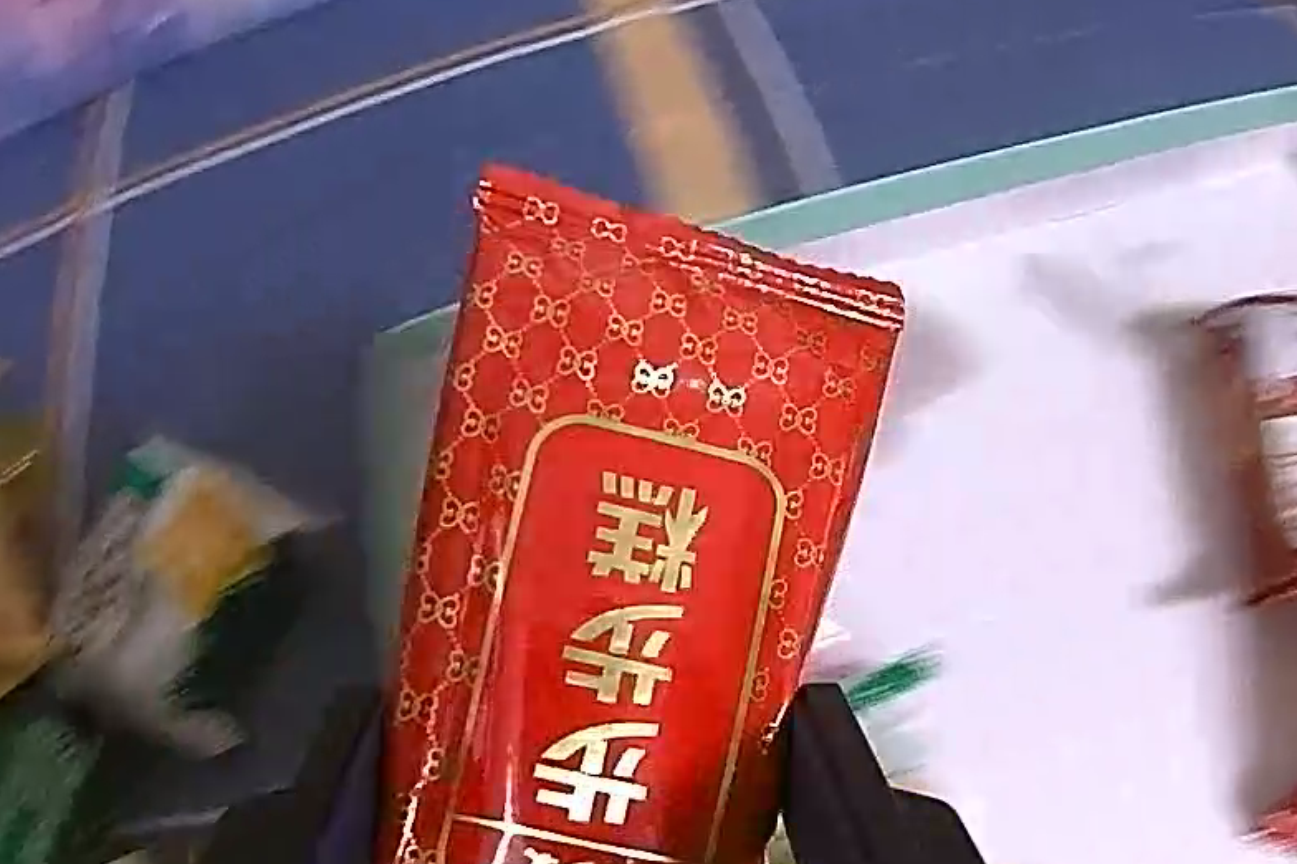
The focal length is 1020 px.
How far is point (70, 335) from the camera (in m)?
0.313
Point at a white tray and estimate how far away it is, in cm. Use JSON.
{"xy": [1115, 719], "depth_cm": 19.3}
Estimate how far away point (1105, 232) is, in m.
0.246
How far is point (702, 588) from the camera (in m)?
0.114
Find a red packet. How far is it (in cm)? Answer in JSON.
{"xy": [664, 398], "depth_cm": 11.8}
